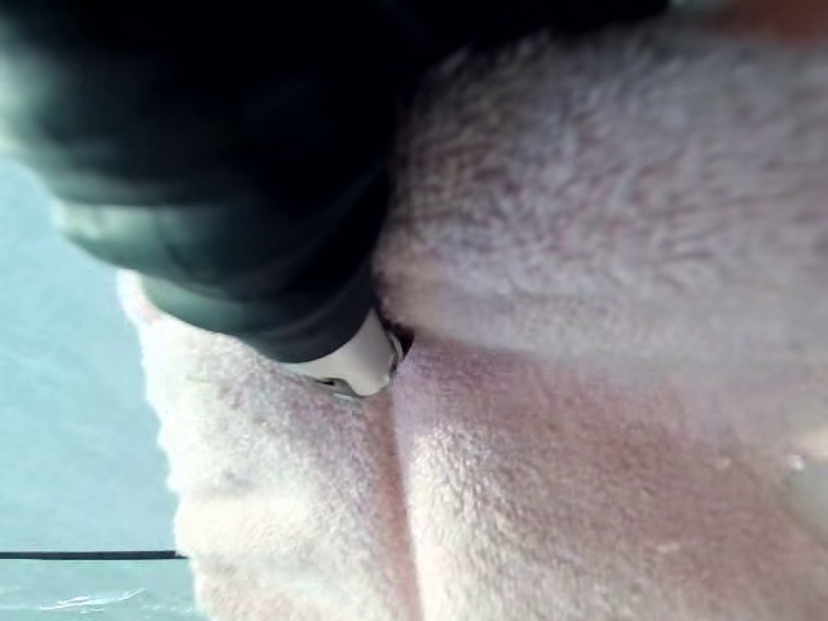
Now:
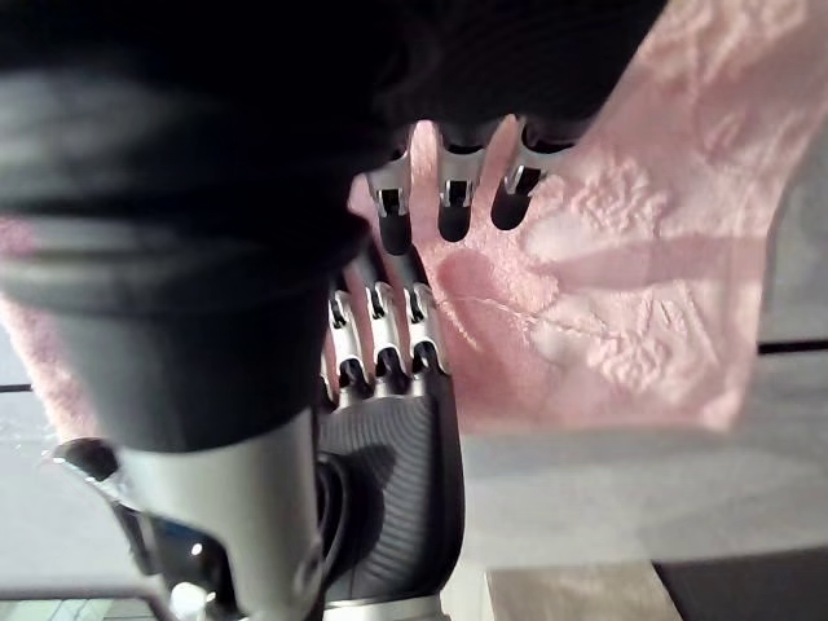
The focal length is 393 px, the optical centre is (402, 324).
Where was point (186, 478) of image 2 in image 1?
moved
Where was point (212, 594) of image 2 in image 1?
moved
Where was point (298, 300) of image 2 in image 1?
on the gripper
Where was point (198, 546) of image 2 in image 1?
moved
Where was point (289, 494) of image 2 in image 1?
on the gripper
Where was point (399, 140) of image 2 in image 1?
on the gripper
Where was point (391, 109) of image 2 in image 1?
on the gripper
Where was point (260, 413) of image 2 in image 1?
on the gripper
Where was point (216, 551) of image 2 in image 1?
on the gripper
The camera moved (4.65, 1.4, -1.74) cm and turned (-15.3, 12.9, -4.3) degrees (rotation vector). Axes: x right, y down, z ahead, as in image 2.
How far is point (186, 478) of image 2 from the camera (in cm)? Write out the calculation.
In image 1: it moved, so can't triangulate
Estimated depth ≈ 6.3 cm
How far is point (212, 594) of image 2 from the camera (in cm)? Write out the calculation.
In image 1: it moved, so can't triangulate
Estimated depth ≈ 7.1 cm
